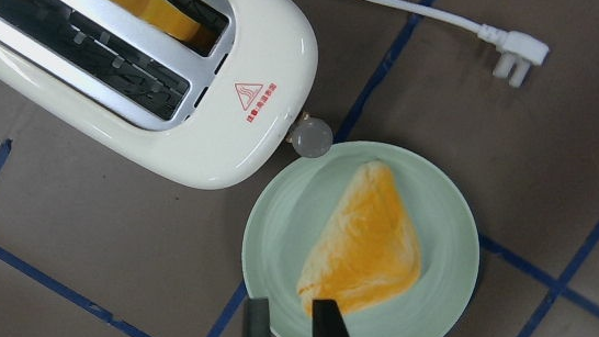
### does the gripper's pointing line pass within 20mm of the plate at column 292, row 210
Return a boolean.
false

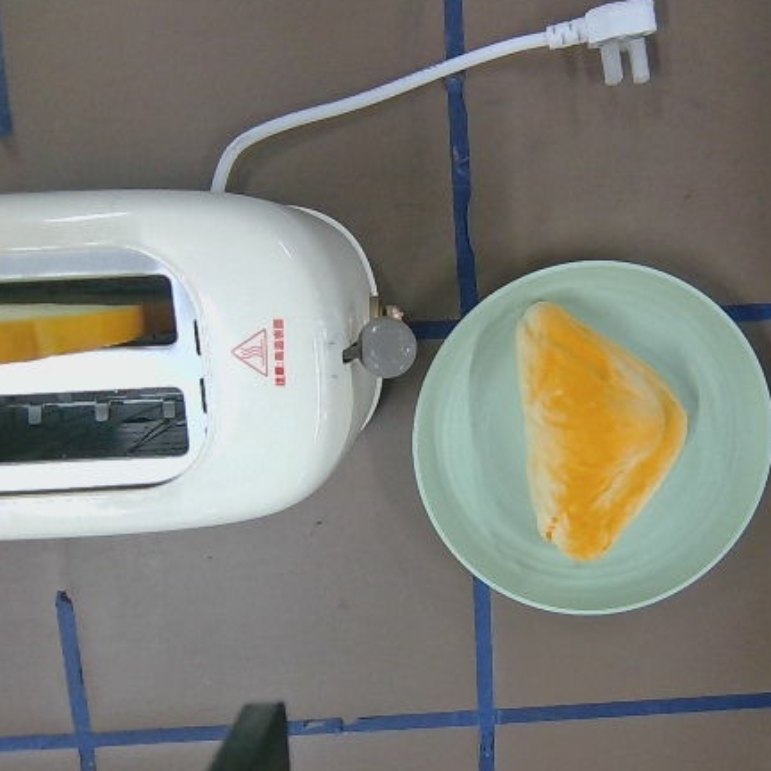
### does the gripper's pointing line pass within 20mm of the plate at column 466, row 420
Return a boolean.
false

